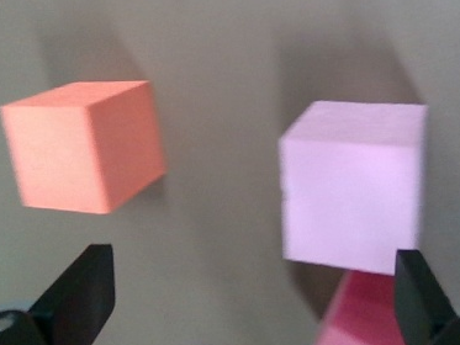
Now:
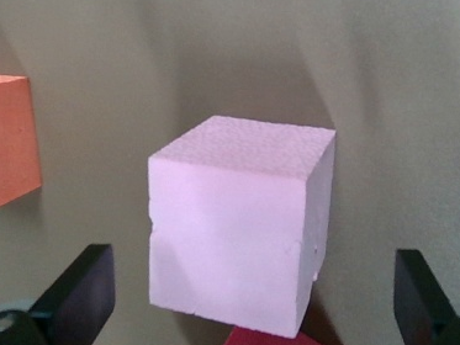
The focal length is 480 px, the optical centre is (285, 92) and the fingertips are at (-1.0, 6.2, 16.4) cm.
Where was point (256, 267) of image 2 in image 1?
[377, 221]
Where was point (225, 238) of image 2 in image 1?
[350, 199]
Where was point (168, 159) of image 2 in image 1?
[296, 139]
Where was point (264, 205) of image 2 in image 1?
[382, 170]
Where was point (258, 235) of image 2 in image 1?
[378, 195]
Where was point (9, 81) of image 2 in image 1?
[137, 86]
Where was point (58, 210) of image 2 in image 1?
[183, 192]
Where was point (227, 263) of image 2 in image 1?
[352, 219]
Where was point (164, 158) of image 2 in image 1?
[293, 138]
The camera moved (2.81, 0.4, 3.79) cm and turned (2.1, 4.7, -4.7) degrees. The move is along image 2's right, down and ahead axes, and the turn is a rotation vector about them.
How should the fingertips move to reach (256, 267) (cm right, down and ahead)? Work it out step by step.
In image 1: (377, 221)
Lens distortion: small
Without the rotation = (377, 221) rotated by (-2.1, -4.7, 4.7) degrees = (326, 244)
Disparity in x = 326 - 256 = 70 px
Pixels from centre = 326 - 285 = 41 px
Depth = (focal length * move right - pixels from centre * move ahead) / disparity = (480 * 2.81 - 41 * 3.79) / 70 = (1348.8 - 155.39) / 70 = 1193.41 / 70 = 17.0 cm
Right of the camera = (x - centre x) * depth / focal length = (256 - 285) * 17.0 / 480 = -1.0 cm
Down from the camera = (y - centre y) * depth / focal length = (267 - 92) * 17.0 / 480 = 6.2 cm
Offset = (right, down, depth) - fingertips = (-1.0, 6.2, 17.0) - (-1.0, 6.2, 16.4) = (0.0, 0.0, 0.6) cm
Between the fingers? maybe
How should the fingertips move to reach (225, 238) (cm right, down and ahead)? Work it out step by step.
In image 1: (350, 199)
Lens distortion: small
Without the rotation = (350, 199) rotated by (-2.1, -4.7, 4.7) degrees = (301, 220)
Disparity in x = 301 - 225 = 76 px
Pixels from centre = 301 - 285 = 16 px
Depth = (focal length * move right - pixels from centre * move ahead) / disparity = (480 * 2.81 - 16 * 3.79) / 76 = (1348.8 - 60.64) / 76 = 1288.16 / 76 = 16.9 cm
Right of the camera = (x - centre x) * depth / focal length = (225 - 285) * 16.9 / 480 = -2.1 cm
Down from the camera = (y - centre y) * depth / focal length = (238 - 92) * 16.9 / 480 = 5.1 cm
Offset = (right, down, depth) - fingertips = (-2.1, 5.1, 16.9) - (-1.0, 6.2, 16.4) = (-1.1, -1.1, 0.5) cm
Between the fingers? maybe
